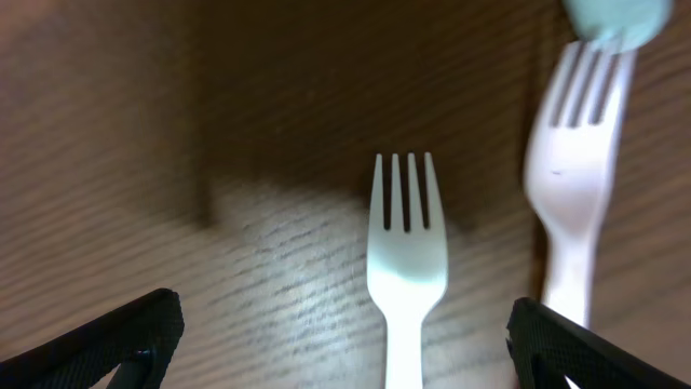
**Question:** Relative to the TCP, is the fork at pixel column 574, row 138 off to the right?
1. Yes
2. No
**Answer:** 1

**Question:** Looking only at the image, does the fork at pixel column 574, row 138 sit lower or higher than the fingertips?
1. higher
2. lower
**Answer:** 1

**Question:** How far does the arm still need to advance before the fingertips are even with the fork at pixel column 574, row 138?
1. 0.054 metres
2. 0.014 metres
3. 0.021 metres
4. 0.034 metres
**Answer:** 4

